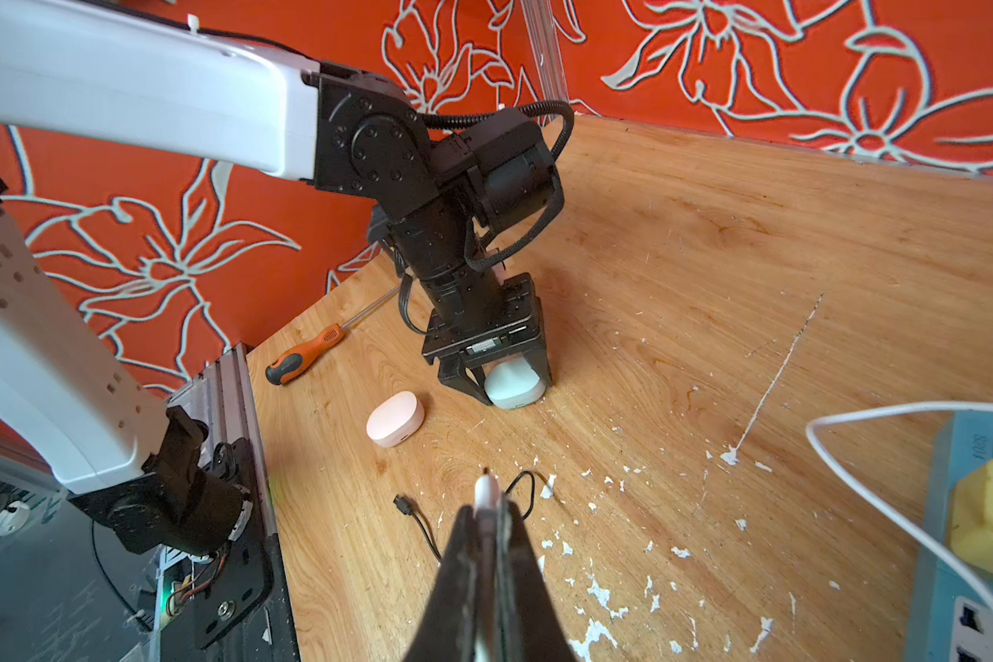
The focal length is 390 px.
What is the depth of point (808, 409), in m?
0.301
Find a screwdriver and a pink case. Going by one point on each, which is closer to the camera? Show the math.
Screwdriver: pixel (305, 355), depth ≈ 54.1 cm
Pink case: pixel (395, 419), depth ≈ 40.6 cm
Depths: 40.6 < 54.1
Closer to the camera: pink case
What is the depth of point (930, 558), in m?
0.219
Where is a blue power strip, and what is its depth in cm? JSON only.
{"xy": [939, 596], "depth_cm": 20.1}
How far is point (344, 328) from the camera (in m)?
0.581
